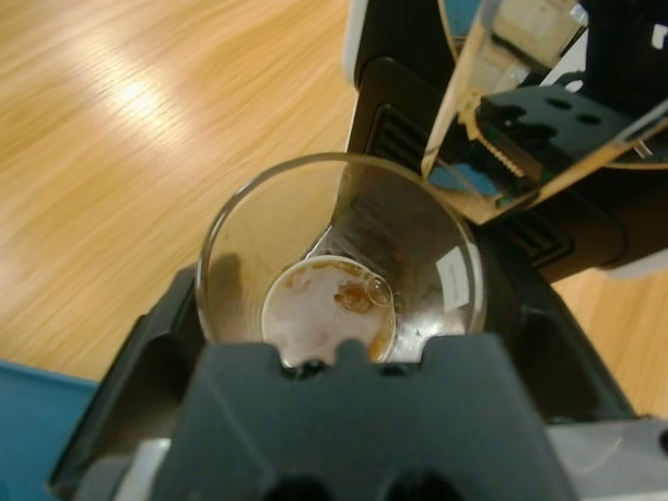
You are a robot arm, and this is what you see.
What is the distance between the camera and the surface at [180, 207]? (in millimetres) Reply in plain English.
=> 198 millimeters from the camera.
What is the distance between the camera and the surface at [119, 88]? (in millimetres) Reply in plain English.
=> 225 millimeters from the camera.
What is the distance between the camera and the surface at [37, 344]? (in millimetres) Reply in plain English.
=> 158 millimeters from the camera.
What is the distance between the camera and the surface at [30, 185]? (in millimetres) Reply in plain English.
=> 190 millimeters from the camera.
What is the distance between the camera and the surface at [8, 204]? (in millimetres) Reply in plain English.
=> 183 millimeters from the camera.
